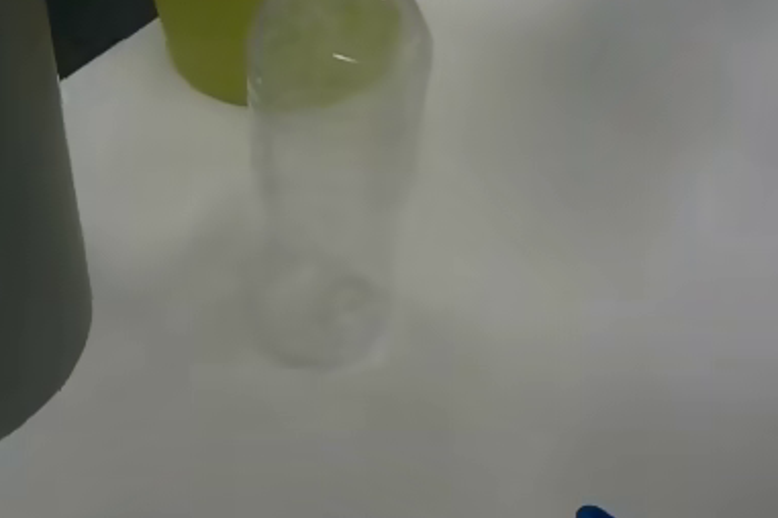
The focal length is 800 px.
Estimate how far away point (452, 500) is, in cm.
33.2
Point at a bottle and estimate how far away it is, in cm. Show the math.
Position in the image: (333, 137)
Edges: (252, 125), (419, 125)
Apparent span = 419 - 252 = 167 px
Real span ≈ 6.0 cm
Depth = focal length · real span / apparent span = 800 · 6.0 / 167 = 28.7 cm
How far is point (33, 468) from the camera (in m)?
0.342
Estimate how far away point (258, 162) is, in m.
0.299
